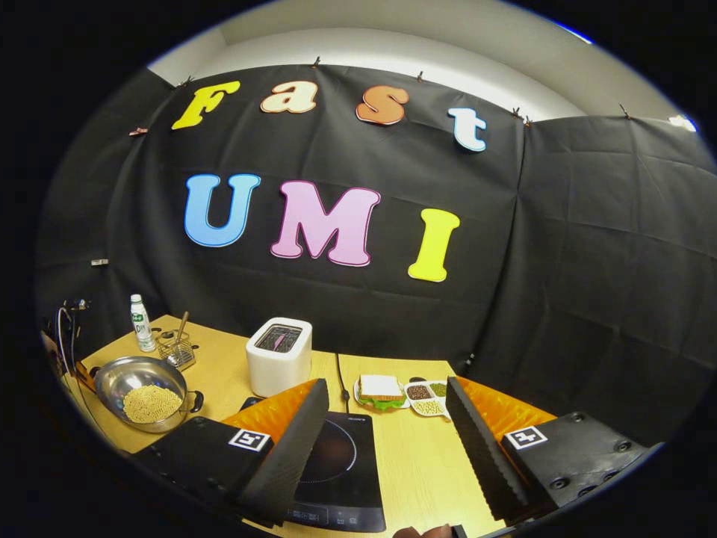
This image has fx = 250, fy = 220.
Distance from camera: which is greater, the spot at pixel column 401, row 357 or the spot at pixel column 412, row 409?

spot at pixel column 401, row 357

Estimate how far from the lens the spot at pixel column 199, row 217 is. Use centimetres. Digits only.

77.2

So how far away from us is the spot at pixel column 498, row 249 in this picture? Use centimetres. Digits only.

95.0

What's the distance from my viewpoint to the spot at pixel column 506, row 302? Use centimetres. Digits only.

90.8

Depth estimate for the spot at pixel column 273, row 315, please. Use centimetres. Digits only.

89.7

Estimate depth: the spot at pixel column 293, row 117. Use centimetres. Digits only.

79.3

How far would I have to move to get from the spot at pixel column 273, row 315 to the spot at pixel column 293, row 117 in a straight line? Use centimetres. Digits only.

91.8

